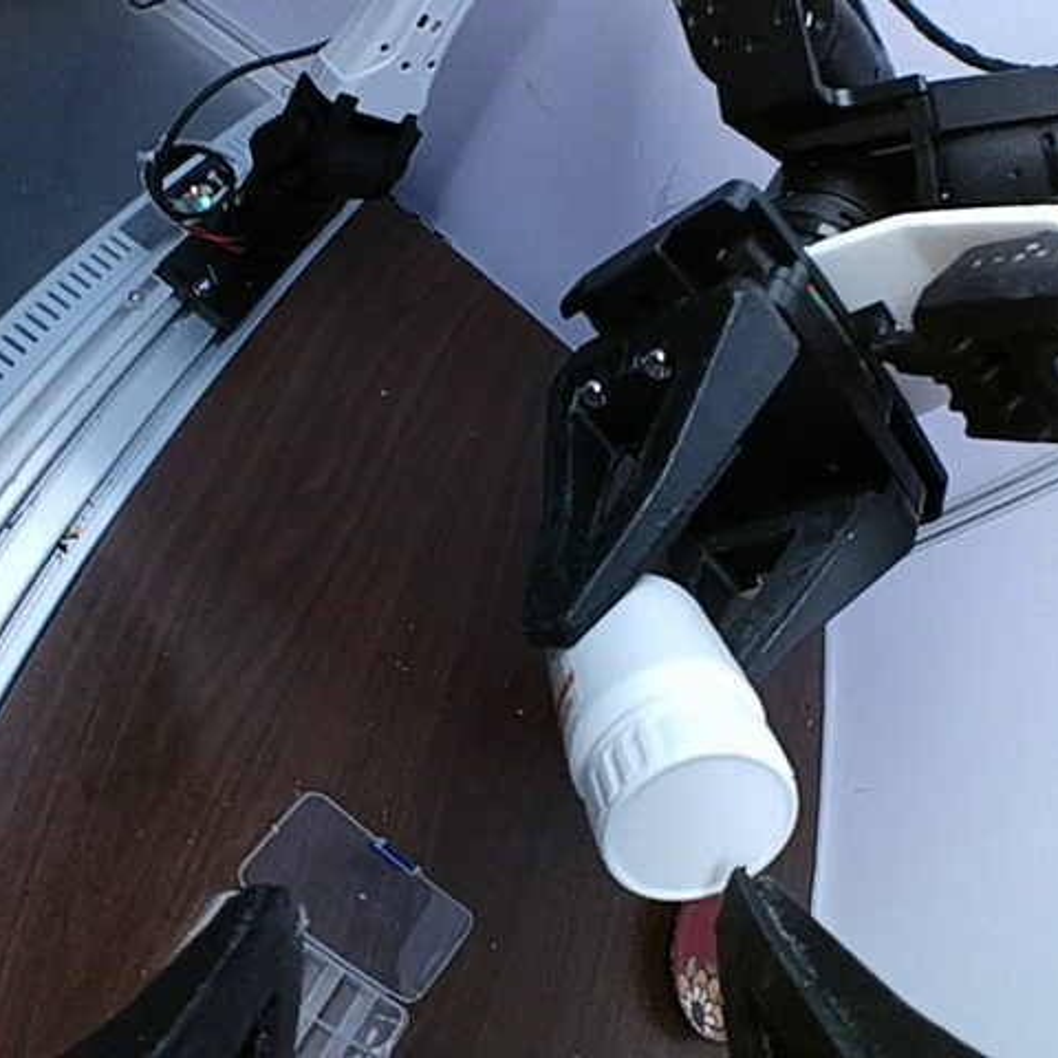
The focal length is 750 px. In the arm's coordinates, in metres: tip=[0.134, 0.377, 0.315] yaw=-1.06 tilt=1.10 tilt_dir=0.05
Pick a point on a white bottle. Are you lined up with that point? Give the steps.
White bottle: at (679, 770)
Spot straight below the gripper: (95, 881)
Gap right in the image ≈ 0.009 m
Gap up in the image ≈ 0.019 m
Image right, in the arm's axes = (cos(yaw), sin(yaw)) = (cos(-1.06), sin(-1.06)) = (0.489, -0.872)
Image up, in the arm's axes = (-sin(yaw), cos(yaw)) = (0.872, 0.489)
Move = gap right · image right + gap up · image up = 0.009 · (0.489, -0.872) + 0.019 · (0.872, 0.489) = (0.021, 0.001) m
Goal = tip + move = (0.134, 0.377) + (0.021, 0.001) = (0.155, 0.378) m
Length of the move = √(0.021² + 0.001²) = 0.021 m
Lined up (within 0.02 m)? 0.021 ≥ 0.02, so no
